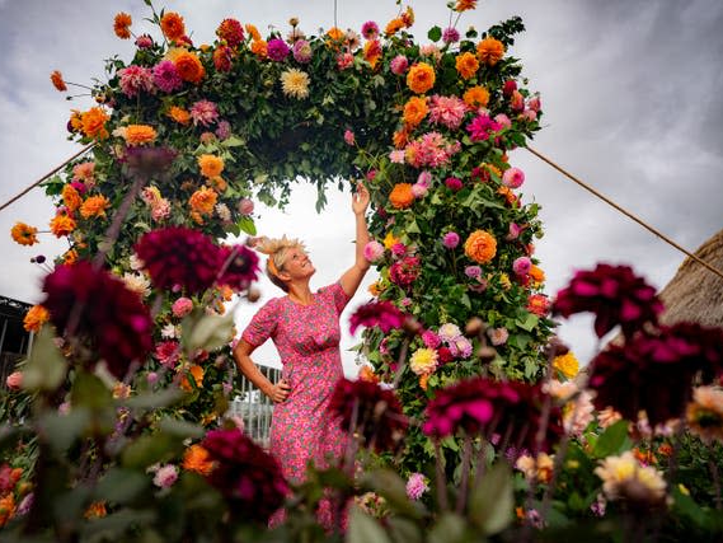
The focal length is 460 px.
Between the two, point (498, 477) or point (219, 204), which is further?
point (219, 204)

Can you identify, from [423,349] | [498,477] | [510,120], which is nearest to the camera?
[498,477]

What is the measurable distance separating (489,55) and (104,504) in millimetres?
3152

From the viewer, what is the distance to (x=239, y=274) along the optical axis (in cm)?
87

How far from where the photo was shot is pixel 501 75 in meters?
2.92

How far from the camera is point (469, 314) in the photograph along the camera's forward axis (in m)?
2.34

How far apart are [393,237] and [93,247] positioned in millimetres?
1731

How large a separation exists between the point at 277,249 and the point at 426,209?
866 millimetres

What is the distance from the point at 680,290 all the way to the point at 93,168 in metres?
6.50

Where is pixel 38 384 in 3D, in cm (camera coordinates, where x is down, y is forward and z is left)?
(13, 54, 38)

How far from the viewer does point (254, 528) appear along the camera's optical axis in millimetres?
568

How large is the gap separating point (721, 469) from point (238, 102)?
3.15 metres

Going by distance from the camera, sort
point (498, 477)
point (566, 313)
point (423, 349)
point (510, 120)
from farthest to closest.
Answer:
point (510, 120) > point (423, 349) > point (566, 313) > point (498, 477)

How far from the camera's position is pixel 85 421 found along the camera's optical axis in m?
0.52

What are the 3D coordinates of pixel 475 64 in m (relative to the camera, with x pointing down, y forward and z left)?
(-1.25, 2.80, -0.69)

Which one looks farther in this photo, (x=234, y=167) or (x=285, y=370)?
(x=234, y=167)

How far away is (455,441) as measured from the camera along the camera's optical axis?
2.05 m

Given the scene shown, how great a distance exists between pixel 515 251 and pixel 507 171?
438 millimetres

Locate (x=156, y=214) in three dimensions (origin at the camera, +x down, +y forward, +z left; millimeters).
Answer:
(-332, 2662, 1187)

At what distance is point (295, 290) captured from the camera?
2.70 metres

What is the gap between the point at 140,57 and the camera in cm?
292

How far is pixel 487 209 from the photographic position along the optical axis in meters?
2.50

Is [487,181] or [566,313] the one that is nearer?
[566,313]
